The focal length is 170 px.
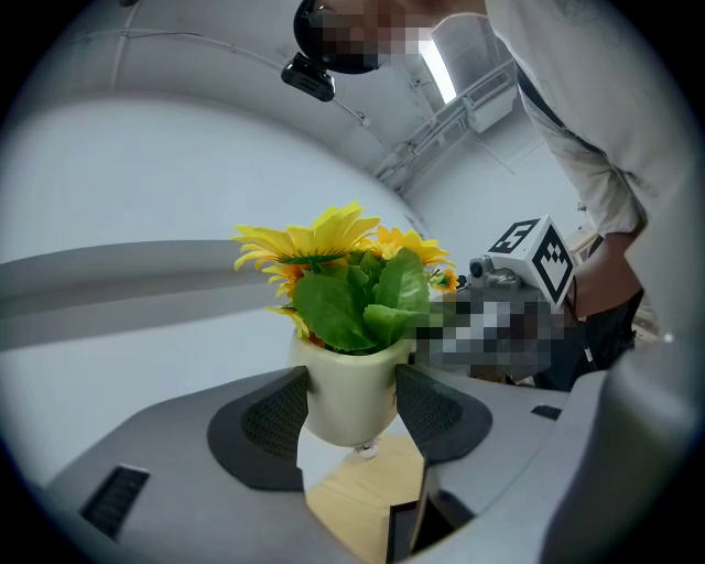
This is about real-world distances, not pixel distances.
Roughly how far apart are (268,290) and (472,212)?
3268 millimetres

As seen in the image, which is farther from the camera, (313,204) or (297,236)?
(313,204)

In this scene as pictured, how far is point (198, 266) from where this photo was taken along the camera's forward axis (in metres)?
0.395

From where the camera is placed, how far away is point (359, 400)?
3.98 inches

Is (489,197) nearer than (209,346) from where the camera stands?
No

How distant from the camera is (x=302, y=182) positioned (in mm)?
813

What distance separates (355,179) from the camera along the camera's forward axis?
1583 millimetres

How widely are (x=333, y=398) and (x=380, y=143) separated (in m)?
2.789

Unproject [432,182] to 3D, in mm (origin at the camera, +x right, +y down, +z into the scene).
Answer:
(1576, -1986, 2771)

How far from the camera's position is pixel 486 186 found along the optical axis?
216.1 cm

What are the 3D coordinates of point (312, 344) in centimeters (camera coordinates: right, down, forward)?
(-2.7, 4.2, 10.8)

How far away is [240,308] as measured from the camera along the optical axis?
1.547ft

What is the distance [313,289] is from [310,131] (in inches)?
87.02

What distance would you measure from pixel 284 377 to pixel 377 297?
0.260 feet

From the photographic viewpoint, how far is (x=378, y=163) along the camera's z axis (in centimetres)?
226.8

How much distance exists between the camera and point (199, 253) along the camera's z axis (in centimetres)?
35.9

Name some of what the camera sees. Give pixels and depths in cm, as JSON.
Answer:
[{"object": "cream pot", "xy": [350, 389], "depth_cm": 10.0}]

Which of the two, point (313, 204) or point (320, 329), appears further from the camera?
point (313, 204)
